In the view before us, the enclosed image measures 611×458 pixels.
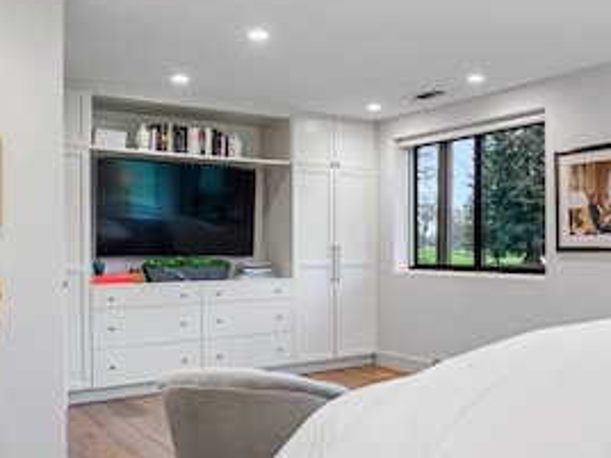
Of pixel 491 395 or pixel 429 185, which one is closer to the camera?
pixel 491 395

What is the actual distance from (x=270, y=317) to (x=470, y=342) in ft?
5.69

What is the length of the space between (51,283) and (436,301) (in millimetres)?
3516

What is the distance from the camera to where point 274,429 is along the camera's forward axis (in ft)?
6.95

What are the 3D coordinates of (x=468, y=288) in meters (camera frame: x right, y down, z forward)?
(1.37, 0.49, 5.50)

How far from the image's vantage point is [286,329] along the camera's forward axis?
600cm

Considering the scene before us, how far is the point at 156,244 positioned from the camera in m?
5.83

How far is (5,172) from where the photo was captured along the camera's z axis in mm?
3158

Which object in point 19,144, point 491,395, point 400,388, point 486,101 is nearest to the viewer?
point 491,395

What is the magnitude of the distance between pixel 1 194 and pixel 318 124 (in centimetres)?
348

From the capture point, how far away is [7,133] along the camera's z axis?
3160 mm

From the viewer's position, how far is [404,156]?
6369mm

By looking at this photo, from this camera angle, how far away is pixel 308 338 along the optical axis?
6.12 m

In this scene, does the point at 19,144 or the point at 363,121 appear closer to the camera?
the point at 19,144

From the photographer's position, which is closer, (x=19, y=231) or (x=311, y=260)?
(x=19, y=231)

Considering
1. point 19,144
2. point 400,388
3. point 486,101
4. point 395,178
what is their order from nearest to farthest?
point 400,388, point 19,144, point 486,101, point 395,178

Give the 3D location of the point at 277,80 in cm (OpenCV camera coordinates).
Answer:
(-19, -110, 505)

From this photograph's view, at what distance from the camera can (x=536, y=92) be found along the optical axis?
490 cm

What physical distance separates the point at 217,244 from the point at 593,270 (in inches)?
128

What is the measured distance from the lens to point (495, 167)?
5.56 meters

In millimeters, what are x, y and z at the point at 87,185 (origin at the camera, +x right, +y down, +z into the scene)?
(-1600, -322, 5204)

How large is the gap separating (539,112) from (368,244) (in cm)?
220

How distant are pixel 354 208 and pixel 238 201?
109 cm
